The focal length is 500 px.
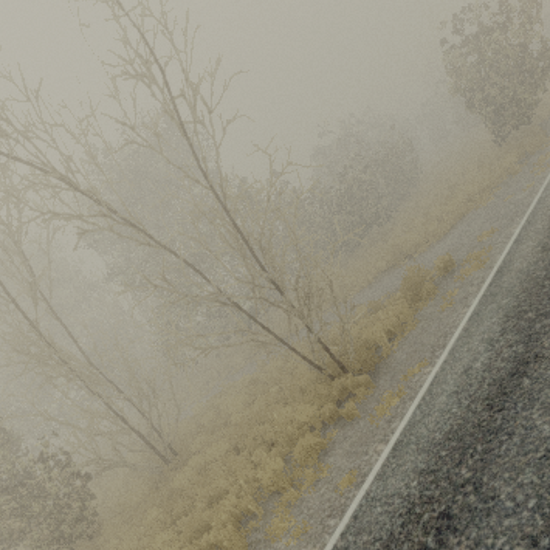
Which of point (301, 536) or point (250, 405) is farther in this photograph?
point (250, 405)

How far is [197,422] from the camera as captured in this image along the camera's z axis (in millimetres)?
17736

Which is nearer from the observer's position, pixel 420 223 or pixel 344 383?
pixel 344 383

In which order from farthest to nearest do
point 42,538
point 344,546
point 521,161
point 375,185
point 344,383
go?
point 375,185 > point 521,161 > point 42,538 > point 344,383 > point 344,546

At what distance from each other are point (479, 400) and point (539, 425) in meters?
1.31

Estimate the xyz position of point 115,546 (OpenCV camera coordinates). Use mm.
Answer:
(-3998, 6869, 12062)

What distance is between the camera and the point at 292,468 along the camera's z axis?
9.22m

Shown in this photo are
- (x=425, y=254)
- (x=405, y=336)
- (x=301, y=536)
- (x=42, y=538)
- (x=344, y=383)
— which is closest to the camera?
(x=301, y=536)

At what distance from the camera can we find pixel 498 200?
16.4 metres

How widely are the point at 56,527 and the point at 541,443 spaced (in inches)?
530

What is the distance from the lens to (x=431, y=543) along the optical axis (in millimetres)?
4700

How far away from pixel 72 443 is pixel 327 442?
303 inches

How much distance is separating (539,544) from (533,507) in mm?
435

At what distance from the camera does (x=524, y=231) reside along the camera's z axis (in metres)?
11.4

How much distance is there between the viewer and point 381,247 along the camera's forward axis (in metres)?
22.3

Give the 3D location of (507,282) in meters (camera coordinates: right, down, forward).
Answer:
(4.54, 0.18, 9.37)

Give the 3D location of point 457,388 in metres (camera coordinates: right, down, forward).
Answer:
(2.78, 1.73, 7.14)

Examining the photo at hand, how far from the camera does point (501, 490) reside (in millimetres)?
4653

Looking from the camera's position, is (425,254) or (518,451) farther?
(425,254)

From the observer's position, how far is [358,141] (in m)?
32.2

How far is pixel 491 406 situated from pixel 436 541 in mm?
2088
